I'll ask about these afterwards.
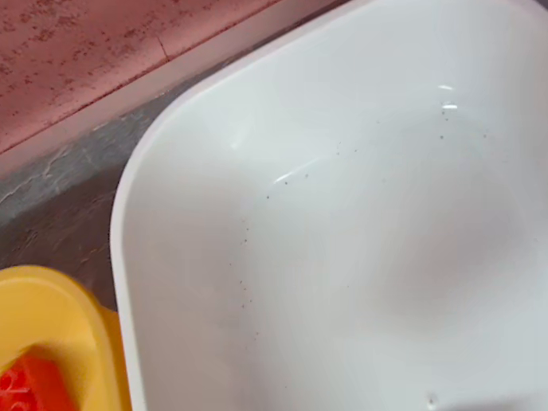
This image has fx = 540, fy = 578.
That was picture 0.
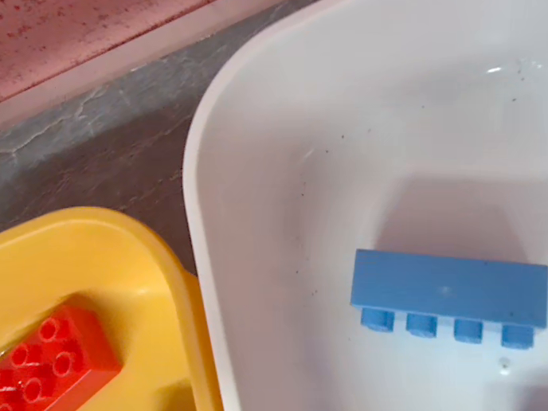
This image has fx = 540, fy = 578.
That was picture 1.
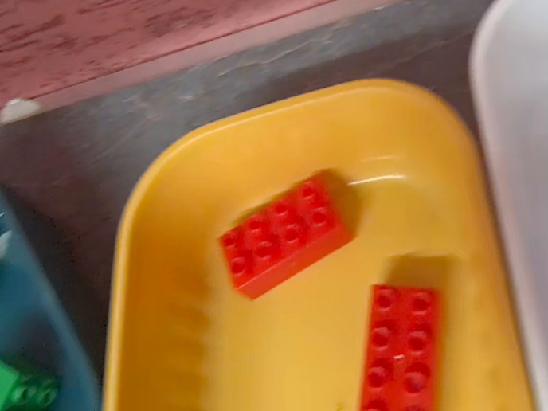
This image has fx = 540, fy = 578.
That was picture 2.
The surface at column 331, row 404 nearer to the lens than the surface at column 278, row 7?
yes
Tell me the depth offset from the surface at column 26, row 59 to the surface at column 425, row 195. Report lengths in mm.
-157 mm
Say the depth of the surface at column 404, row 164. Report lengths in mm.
268 mm
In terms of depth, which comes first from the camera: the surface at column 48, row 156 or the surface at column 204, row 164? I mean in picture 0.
the surface at column 204, row 164
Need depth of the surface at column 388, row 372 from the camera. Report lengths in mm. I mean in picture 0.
204 mm
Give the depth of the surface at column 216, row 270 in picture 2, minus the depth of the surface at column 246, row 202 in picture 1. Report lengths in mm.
96 mm
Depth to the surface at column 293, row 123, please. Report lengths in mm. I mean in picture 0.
223 mm
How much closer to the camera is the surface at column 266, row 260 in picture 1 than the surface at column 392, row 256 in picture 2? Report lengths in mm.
61 mm
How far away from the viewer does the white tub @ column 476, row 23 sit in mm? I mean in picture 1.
195 mm
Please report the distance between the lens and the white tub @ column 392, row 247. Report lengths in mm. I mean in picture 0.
219 mm
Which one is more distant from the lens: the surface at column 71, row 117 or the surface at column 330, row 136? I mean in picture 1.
the surface at column 71, row 117
